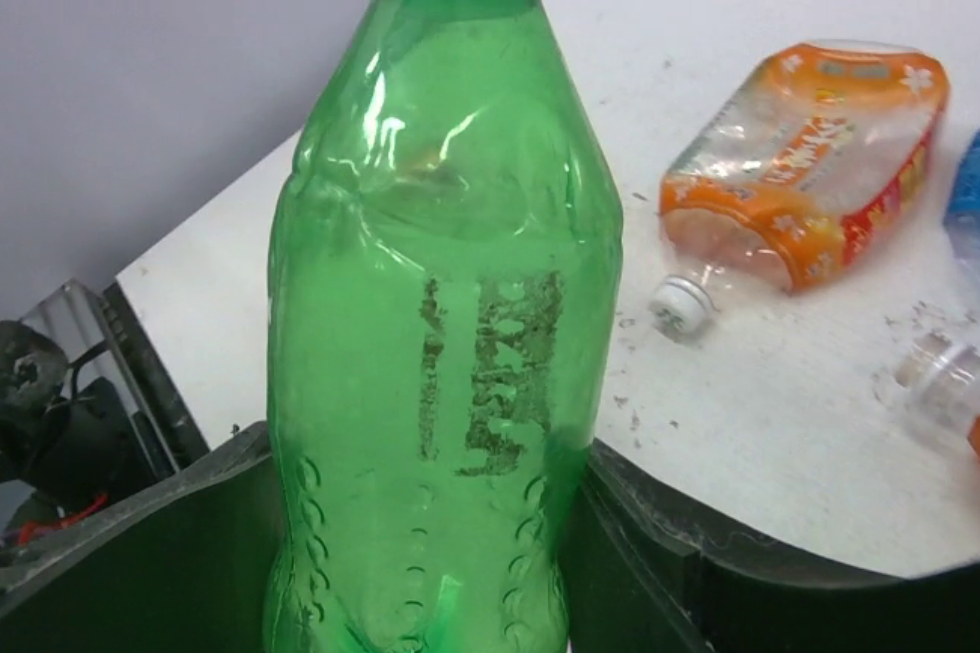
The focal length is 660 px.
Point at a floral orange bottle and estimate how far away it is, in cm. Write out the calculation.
Pixel: (794, 179)
Edges: (664, 330), (910, 49)
Size in pixels = √((910 − 664)² + (330 − 49)²) = 373 px
Real size ≈ 19.9 cm
Distance = focal length × real size ÷ size in pixels = 660 × 19.9 ÷ 373 = 35.2 cm
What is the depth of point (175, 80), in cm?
64.8
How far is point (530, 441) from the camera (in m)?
0.09
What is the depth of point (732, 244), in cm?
37.0
